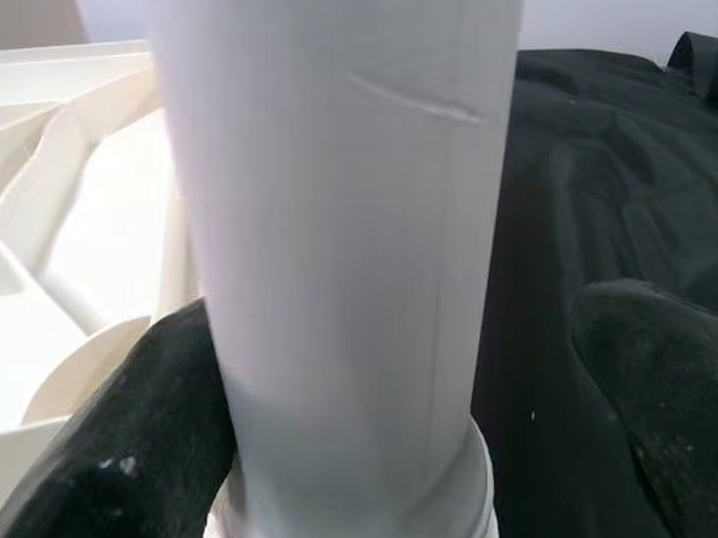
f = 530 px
* **nearest pick (the point at (x=257, y=435), the point at (x=609, y=53)):** The point at (x=257, y=435)
* **the point at (x=406, y=212) depth estimate:** 54 millimetres
* **the point at (x=185, y=536) depth:** 62 millimetres
* **depth of the point at (x=649, y=269):** 231 millimetres
* **depth of the point at (x=417, y=143):** 51 millimetres
* **the point at (x=671, y=418) depth from viewpoint:** 67 millimetres
